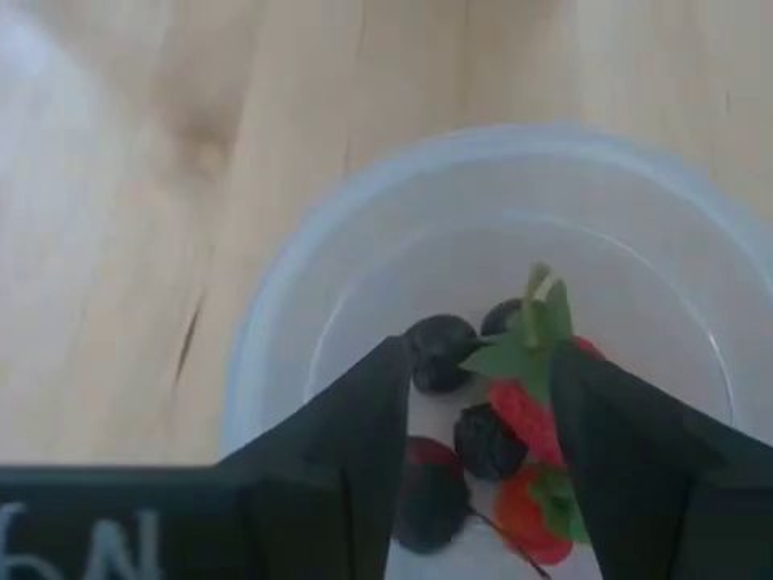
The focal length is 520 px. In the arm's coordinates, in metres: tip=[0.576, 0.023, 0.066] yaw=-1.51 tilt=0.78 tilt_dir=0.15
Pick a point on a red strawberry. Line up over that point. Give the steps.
Red strawberry: pixel (516, 509)
Spot straight below the gripper: (472, 409)
Offset right in the image ≈ 0.011 m
Offset up in the image ≈ -0.025 m
Image right, in the arm's axes = (cos(yaw), sin(yaw)) = (cos(-1.51), sin(-1.51)) = (0.061, -0.998)
Image up, in the arm's axes = (-sin(yaw), cos(yaw)) = (0.998, 0.061)
Move = offset right × image right + offset up × image up = 0.011 × (0.061, -0.998) + (-0.025) × (0.998, 0.061) = (-0.024, -0.013) m
New position = tip + move = (0.576, 0.023) + (-0.024, -0.013) = (0.552, 0.010) m
Length of the move = √((-0.024)² + (-0.013)²) = 0.027 m
Lined up before moving (within 0.02 m)? 0.027 ≥ 0.02, so no
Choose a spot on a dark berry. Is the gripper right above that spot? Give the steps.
Dark berry: pixel (491, 448)
Spot straight below the gripper: (472, 409)
Offset right in the image ≈ 0.004 m
Offset up in the image ≈ -0.010 m
Image right, in the arm's axes = (cos(yaw), sin(yaw)) = (cos(-1.51), sin(-1.51)) = (0.061, -0.998)
Image up, in the arm's axes = (-sin(yaw), cos(yaw)) = (0.998, 0.061)
Move = offset right × image right + offset up × image up = 0.004 × (0.061, -0.998) + (-0.010) × (0.998, 0.061) = (-0.010, -0.005) m
New position = tip + move = (0.576, 0.023) + (-0.010, -0.005) = (0.566, 0.018) m
Length of the move = √((-0.010)² + (-0.005)²) = 0.011 m
Lined up (within 0.02 m)? 0.011 < 0.02, so yes
